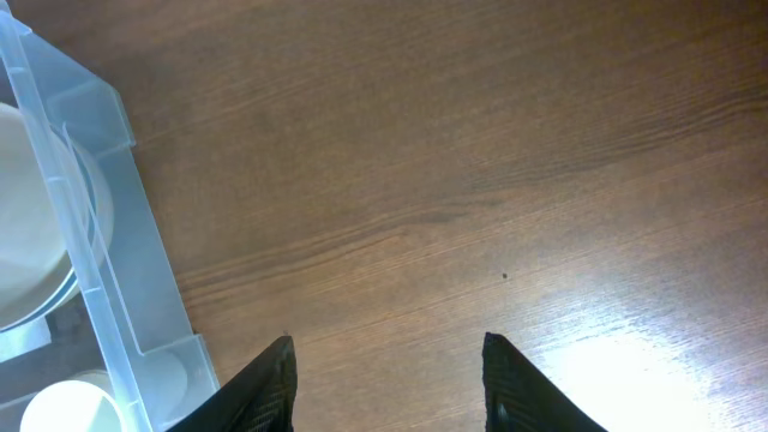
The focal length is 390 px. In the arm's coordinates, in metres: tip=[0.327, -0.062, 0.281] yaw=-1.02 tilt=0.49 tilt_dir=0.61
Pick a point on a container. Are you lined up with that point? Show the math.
Container: pixel (115, 329)
Spot straight below the gripper: (390, 267)
Offset right in the picture: about -0.186 m
Offset up in the picture: about -0.035 m
Picture right, in the arm's axes = (cos(yaw), sin(yaw)) = (cos(-1.02), sin(-1.02)) = (0.523, -0.852)
Picture up, in the arm's axes = (-sin(yaw), cos(yaw)) = (0.852, 0.523)
Move = offset right * picture right + offset up * picture up = -0.186 * (0.523, -0.852) + (-0.035) * (0.852, 0.523) = (-0.127, 0.140) m
New position = tip + move = (0.327, -0.062) + (-0.127, 0.140) = (0.200, 0.078) m
Length of the move = sqrt((-0.127)^2 + 0.140^2) = 0.189 m
Lined up (within 0.02 m)? 0.189 >= 0.02, so no
